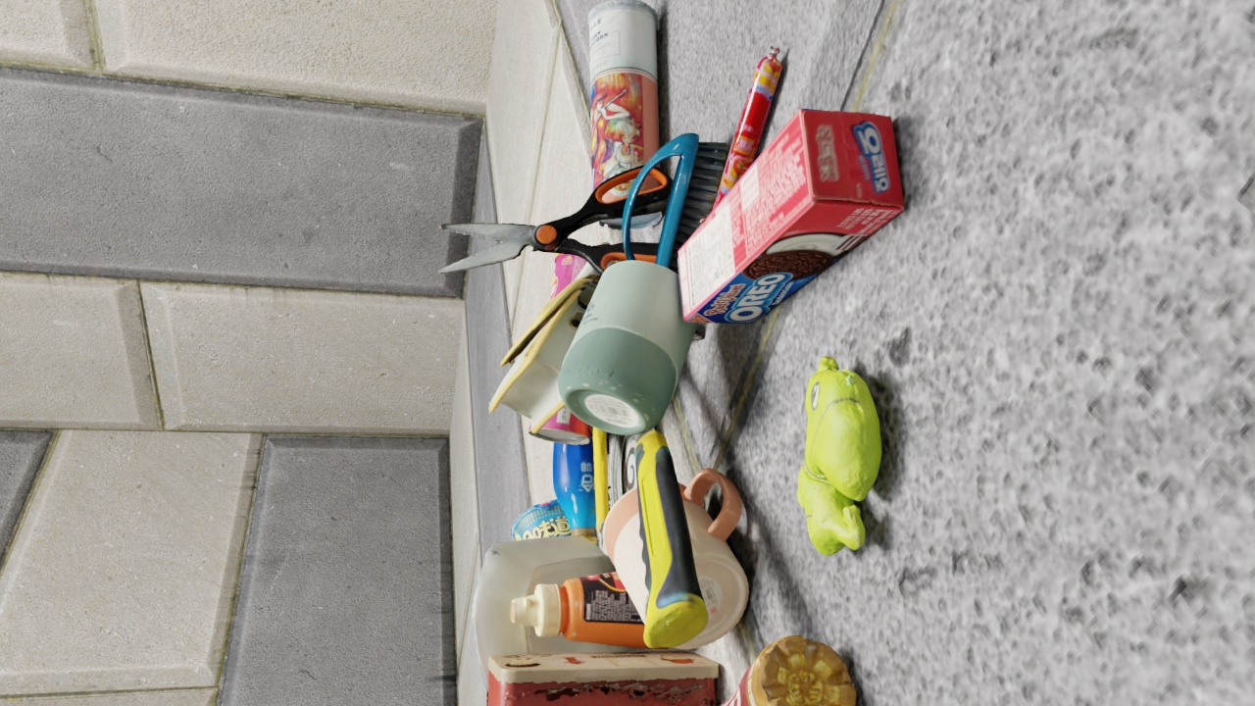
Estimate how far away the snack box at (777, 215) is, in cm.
55.2
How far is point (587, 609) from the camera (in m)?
0.695
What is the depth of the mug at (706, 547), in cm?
66.3
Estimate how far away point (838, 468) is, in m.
0.469
